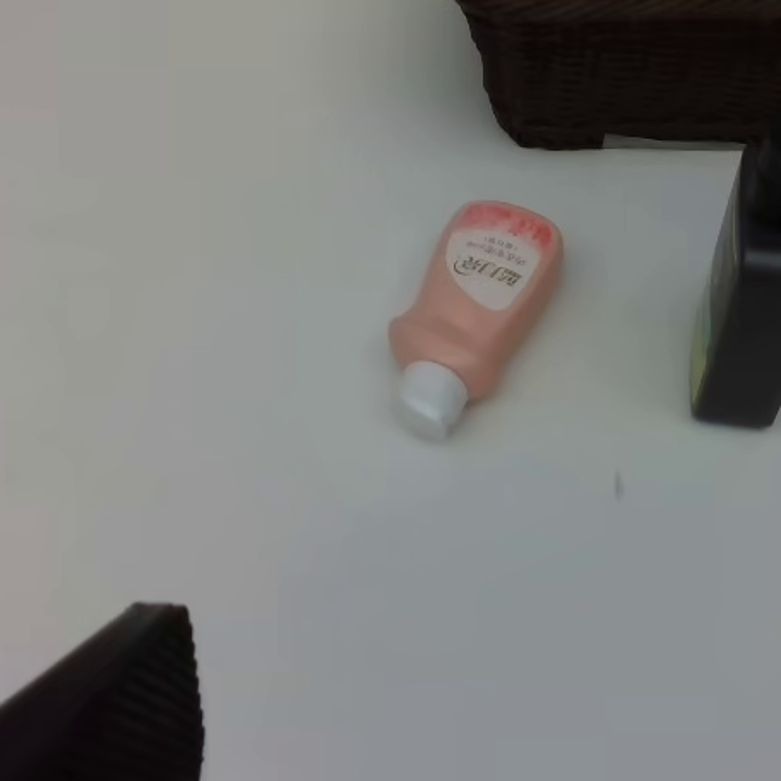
(1) Which way would a fan aimed from the pink tube at the pump bottle located at <768, 295> push the air, right or left as seen by the camera?
Solution: right
(2) If the pink tube and the pump bottle located at <768, 295> traded places in a tray, with the pink tube moving to where the pump bottle located at <768, 295> is, which way in the image would the pink tube move, right or left?
Solution: right
